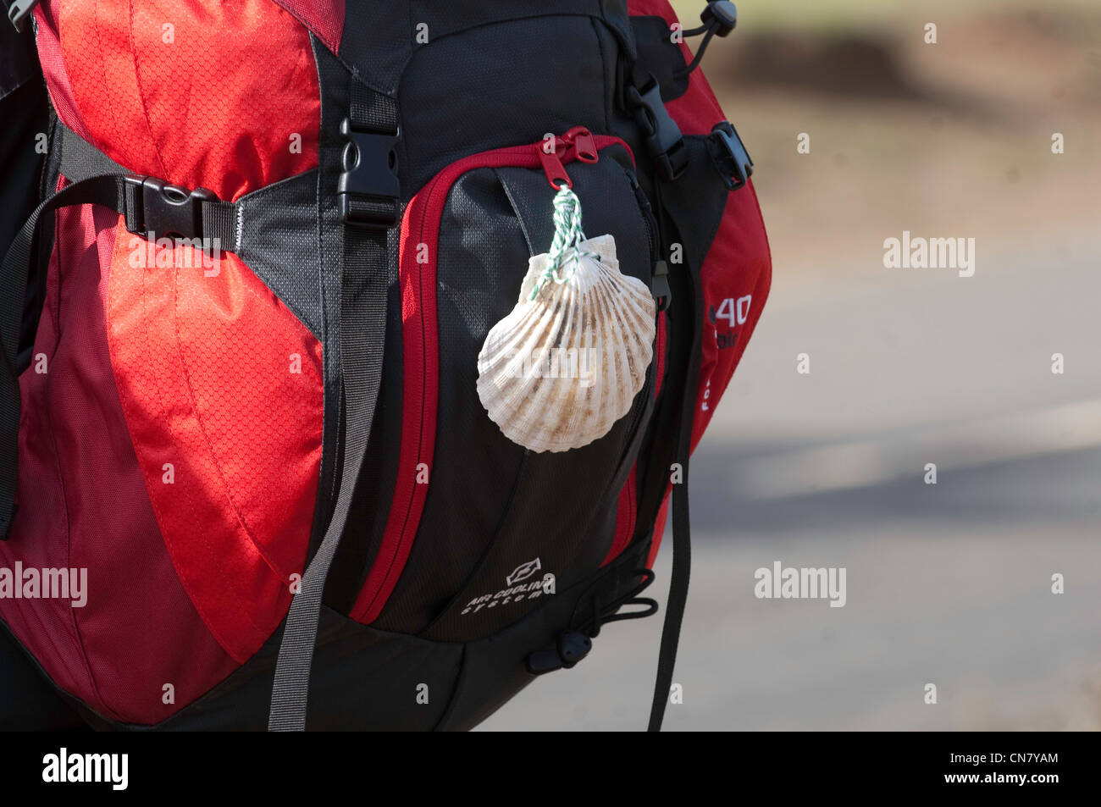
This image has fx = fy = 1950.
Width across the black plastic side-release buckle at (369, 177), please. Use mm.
33 mm
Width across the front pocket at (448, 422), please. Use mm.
140 mm
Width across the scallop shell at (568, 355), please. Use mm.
87 mm
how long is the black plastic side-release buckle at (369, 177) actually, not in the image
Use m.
0.052 m
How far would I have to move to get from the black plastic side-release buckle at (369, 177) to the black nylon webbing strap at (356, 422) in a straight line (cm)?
13.5 cm
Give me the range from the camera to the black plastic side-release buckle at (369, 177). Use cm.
106.9 cm
